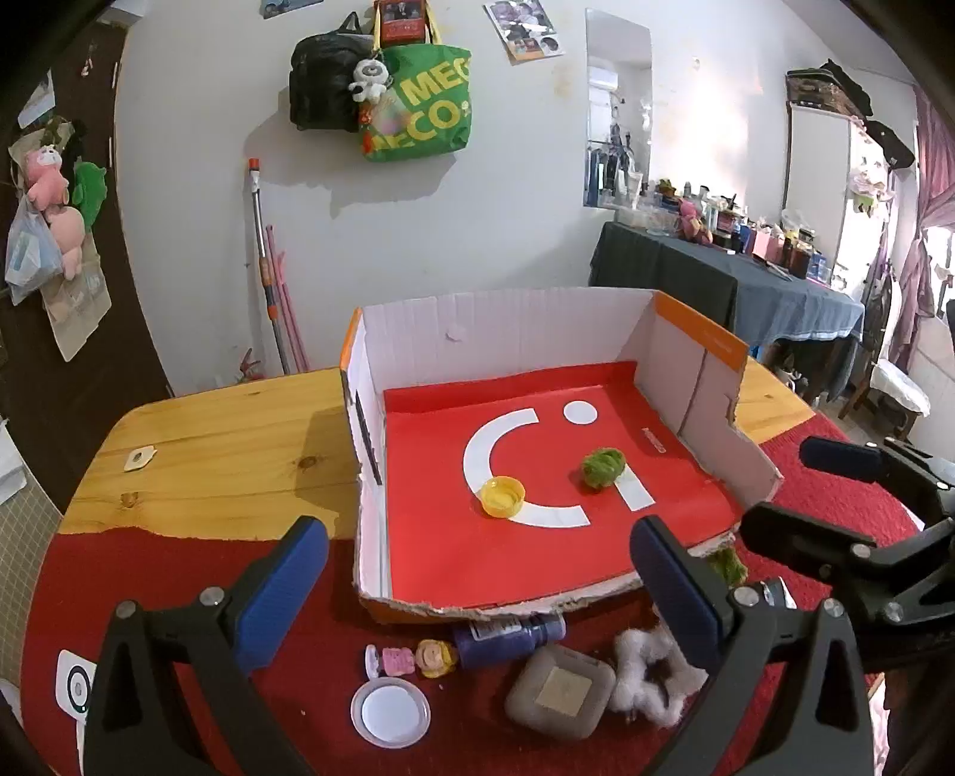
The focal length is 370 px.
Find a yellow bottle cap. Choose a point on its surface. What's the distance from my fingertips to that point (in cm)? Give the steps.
Where the fingertips would meet: at (477, 509), depth ≈ 13.1 cm
Yellow bottle cap: at (502, 494), depth ≈ 25.4 cm
Forward = object depth - fingertip depth = 25.4 - 13.1 = 12.3 cm
Right of the fingertips ≈ 1.7 cm
Down from the fingertips ≈ 2.2 cm
Straight-line distance = √(forward² + right² + down²) = √(12.3² + 1.7² + 2.2²) = 12.6 cm
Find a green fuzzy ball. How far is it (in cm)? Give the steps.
Position in the image: (601, 467)
Edge pixels: (592, 451), (614, 482)
Size in pixels = √((614 - 592)² + (482 - 451)²) = 38 px
Actual size ≈ 2.8 cm
Depth = focal length · actual size / size in pixels = 370 · 2.8 / 38 = 27.3 cm
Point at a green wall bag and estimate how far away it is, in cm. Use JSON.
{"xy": [422, 117], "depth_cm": 75.8}
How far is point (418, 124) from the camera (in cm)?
77.1
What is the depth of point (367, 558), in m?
0.18
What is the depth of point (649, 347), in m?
0.34
